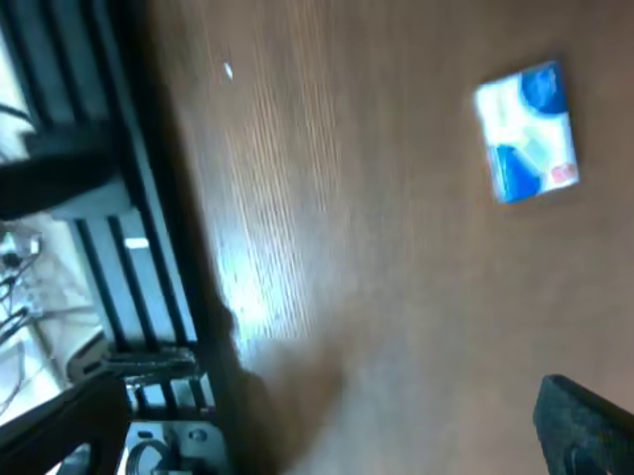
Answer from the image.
- Distance of the small blue-and-white box at (521, 100) from the gripper fingertips?
- 0.145 m
